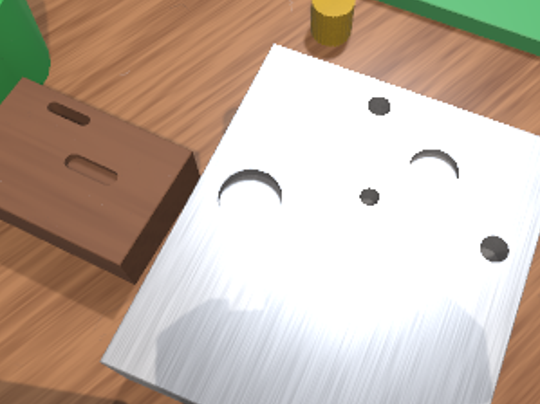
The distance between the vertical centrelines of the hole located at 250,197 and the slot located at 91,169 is 0.07 meters.
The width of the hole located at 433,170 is 0.02 meters.
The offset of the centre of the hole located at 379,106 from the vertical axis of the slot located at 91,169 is 0.13 meters.
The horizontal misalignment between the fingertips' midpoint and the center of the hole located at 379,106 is 0.15 meters.
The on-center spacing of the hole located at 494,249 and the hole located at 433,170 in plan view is 0.04 meters.
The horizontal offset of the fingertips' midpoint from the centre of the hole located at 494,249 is 0.10 meters.
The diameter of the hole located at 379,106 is 0.01 meters.
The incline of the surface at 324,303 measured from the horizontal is 0 degrees.
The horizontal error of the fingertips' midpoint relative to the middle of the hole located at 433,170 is 0.12 meters.
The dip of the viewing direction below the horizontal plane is 64 degrees.
